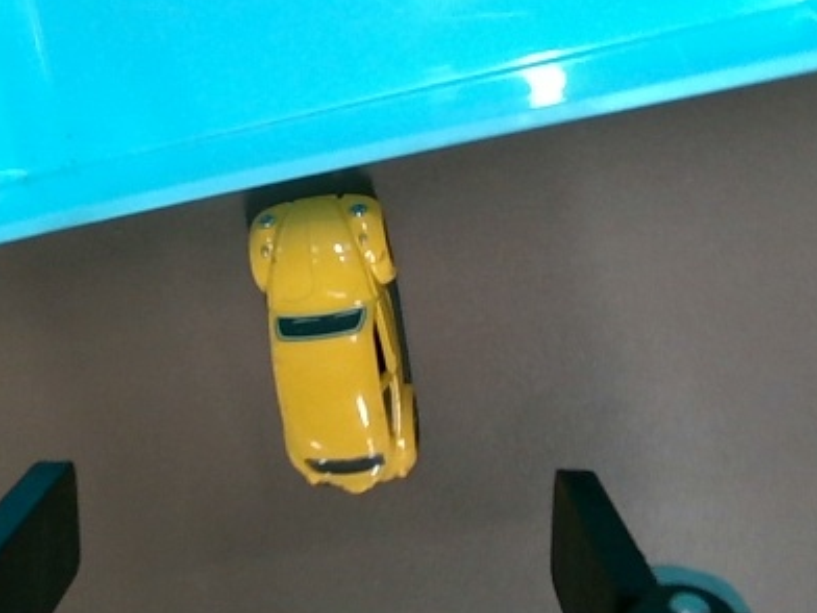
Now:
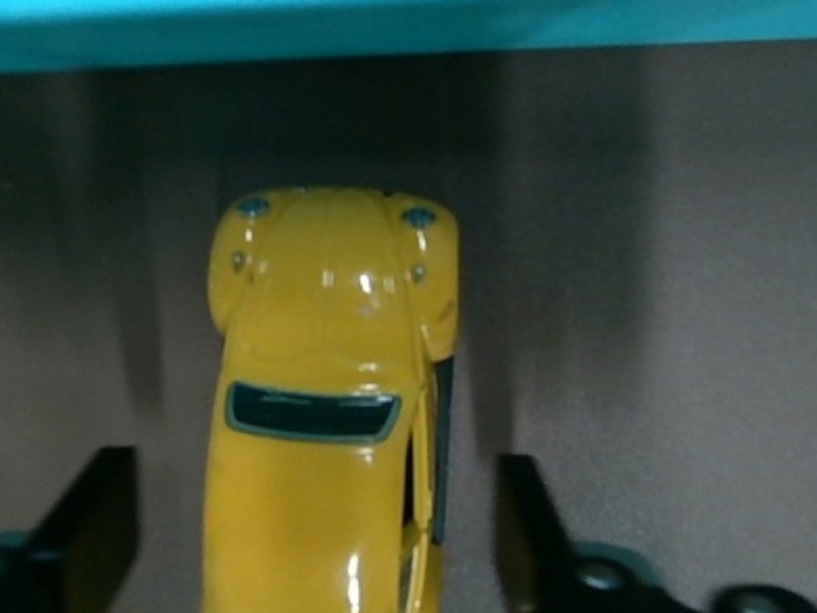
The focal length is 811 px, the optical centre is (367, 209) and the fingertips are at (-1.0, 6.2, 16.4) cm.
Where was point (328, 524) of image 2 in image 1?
[341, 380]
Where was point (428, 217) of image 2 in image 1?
[363, 208]
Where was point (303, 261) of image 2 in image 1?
[300, 244]
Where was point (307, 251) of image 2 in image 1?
[301, 238]
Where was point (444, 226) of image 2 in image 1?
[374, 211]
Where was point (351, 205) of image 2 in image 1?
[320, 208]
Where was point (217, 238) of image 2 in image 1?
[251, 241]
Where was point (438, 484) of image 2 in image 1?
[400, 348]
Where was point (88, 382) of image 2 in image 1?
[193, 335]
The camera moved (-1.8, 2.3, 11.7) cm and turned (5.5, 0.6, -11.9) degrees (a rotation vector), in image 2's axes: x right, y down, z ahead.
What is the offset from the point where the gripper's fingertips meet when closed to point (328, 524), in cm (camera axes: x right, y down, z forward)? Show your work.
In image 1: (341, 380)
Lens distortion: small
With the camera's turn undone = (341, 380) rotated by (-5.5, -0.6, 11.9) degrees = (288, 453)
Disparity in y = 453 - 524 = -71 px
Pixels from centre = 453 - 209 = 244 px
Depth = (focal length × move down - pixels from centre × move ahead) / disparity = (811 × 2.3 - 244 × 11.7) / (-71) = (1865.3 - 2854.8) / (-71) = -989.5 / (-71) = 13.9 cm
Right of the camera = (x - centre x) × depth / focal length = (328 - 367) × 13.9 / 811 = -0.7 cm
Down from the camera = (y - centre y) × depth / focal length = (524 - 209) × 13.9 / 811 = 5.4 cm
Offset = (right, down, depth) - fingertips = (-0.7, 5.4, 13.9) - (-1.0, 6.2, 16.4) = (0.3, -0.8, -2.5) cm
Between the fingers? maybe
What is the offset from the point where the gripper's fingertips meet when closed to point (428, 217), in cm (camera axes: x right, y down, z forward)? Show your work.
In image 1: (363, 208)
Lens distortion: small
With the camera's turn undone = (363, 208) rotated by (-5.5, -0.6, 11.9) degrees = (347, 284)
Disparity in x = 347 - 428 = -81 px
Pixels from centre = 347 - 367 = -20 px
Depth = (focal length × move right - pixels from centre × move ahead) / disparity = (811 × (-1.8) - (-20) × 11.7) / (-81) = (-1459.8 - (-234)) / (-81) = -1225.8 / (-81) = 15.1 cm
Right of the camera = (x - centre x) × depth / focal length = (428 - 367) × 15.1 / 811 = 1.1 cm
Down from the camera = (y - centre y) × depth / focal length = (217 - 209) × 15.1 / 811 = 0.1 cm
Offset = (right, down, depth) - fingertips = (1.1, 0.1, 15.1) - (-1.0, 6.2, 16.4) = (2.1, -6.1, -1.3) cm
Between the fingers? no
